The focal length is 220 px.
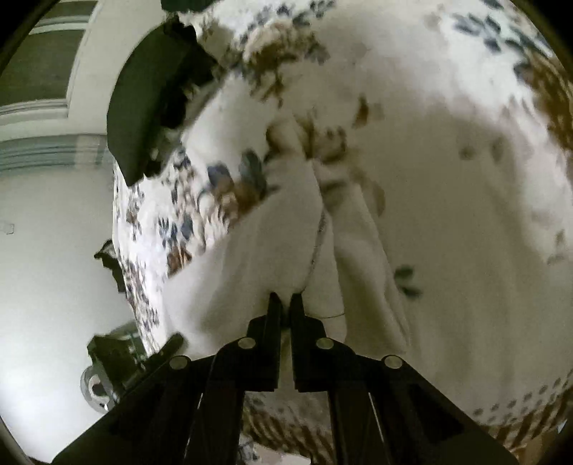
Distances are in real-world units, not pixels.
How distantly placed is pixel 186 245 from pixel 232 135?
21.0 cm

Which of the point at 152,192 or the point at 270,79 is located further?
the point at 152,192

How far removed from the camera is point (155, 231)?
47.1cm

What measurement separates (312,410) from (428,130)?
0.34 meters

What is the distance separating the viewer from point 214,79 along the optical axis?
28.7cm

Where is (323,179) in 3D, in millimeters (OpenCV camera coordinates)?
(37, -60, 200)

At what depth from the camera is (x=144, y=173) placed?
16.45 inches

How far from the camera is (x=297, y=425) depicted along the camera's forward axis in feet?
0.79

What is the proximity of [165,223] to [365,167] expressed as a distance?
41.3cm

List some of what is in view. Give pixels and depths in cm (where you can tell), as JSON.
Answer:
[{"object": "pale wall", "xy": [47, 268]}, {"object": "blanket", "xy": [448, 179], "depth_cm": 13.2}]

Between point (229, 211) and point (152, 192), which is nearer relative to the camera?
point (229, 211)

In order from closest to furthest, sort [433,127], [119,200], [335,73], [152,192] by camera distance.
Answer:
[433,127], [335,73], [152,192], [119,200]

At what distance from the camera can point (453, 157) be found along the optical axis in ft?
0.41

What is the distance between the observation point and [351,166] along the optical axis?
0.611 ft

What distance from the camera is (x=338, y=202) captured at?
0.624ft

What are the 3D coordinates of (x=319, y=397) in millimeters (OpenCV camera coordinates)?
(43, 190, 219)

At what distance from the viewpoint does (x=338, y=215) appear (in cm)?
18.9

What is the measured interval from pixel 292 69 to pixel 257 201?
0.18m
